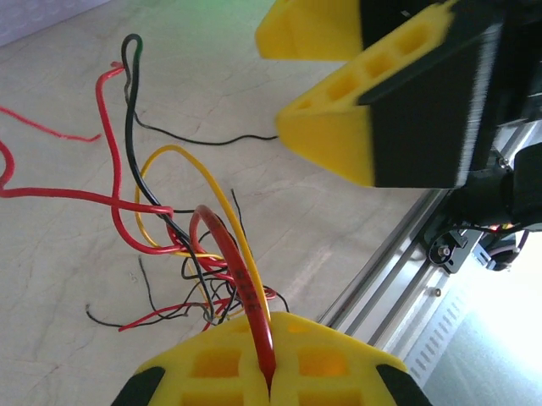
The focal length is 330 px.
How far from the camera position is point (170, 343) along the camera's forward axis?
11.82 inches

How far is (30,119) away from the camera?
0.950ft

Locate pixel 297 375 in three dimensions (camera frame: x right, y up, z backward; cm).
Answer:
(0.6, -3.1, -6.1)

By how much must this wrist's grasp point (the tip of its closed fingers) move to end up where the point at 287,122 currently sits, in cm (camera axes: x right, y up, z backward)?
(0.7, 6.4, -2.4)

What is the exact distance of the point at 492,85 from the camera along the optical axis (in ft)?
0.32

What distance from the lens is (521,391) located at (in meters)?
0.43

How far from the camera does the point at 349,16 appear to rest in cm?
17.0

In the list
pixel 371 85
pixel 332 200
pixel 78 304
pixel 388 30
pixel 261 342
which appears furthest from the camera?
pixel 332 200

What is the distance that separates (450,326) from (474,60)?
417mm

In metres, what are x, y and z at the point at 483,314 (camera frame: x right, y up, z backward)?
(0.287, -0.145, -0.434)

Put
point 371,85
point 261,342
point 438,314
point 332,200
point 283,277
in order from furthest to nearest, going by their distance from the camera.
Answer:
point 438,314, point 332,200, point 283,277, point 371,85, point 261,342

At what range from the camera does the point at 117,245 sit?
0.30 m

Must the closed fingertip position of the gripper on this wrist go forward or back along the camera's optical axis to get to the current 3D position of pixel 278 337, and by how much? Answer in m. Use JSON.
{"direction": "back", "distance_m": 0.019}

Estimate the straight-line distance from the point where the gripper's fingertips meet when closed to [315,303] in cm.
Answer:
27.5

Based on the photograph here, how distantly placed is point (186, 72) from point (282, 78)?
0.11 meters

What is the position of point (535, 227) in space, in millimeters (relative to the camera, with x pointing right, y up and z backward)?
(283, -25, -345)

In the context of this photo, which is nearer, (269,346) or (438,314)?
(269,346)

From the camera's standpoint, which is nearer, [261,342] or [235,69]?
[261,342]

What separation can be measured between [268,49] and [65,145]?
0.22 meters

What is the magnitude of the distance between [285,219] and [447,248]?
0.22 m

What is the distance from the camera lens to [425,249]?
414 millimetres

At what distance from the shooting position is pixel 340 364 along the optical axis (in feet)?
0.23

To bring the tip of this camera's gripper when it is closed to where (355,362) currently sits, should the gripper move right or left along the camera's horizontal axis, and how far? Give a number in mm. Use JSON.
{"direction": "right", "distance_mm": 17}

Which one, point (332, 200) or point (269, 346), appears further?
point (332, 200)

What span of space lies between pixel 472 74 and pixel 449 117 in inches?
0.51

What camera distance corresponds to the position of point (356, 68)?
104 mm

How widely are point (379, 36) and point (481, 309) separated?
0.41 m
